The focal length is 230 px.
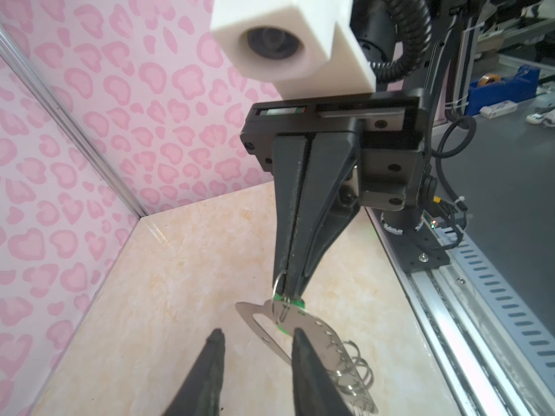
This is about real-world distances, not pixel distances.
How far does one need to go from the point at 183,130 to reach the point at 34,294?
518 mm

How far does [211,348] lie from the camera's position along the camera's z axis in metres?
0.079

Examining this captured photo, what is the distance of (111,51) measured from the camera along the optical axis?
54.4 cm

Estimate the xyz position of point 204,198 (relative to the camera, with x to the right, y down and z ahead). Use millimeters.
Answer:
(-270, -33, 826)

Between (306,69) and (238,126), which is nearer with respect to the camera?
(306,69)

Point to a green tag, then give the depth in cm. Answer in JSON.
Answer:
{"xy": [297, 303], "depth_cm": 12.2}

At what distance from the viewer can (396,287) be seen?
0.405m

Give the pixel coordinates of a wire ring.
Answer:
(279,288)

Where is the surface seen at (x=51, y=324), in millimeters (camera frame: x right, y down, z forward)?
(-523, 253, 489)

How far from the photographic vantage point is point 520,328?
0.329m

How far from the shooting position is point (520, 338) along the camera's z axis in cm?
32.2

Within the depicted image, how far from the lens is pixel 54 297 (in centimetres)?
50.6

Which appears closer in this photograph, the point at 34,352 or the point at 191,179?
the point at 34,352

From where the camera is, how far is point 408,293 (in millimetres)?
393

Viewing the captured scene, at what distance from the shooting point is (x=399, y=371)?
0.326 m

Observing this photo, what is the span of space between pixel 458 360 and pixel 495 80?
2.112 feet

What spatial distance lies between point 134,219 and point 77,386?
0.501 meters

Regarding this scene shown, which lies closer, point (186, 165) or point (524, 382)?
point (524, 382)

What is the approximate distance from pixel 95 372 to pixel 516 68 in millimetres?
1260
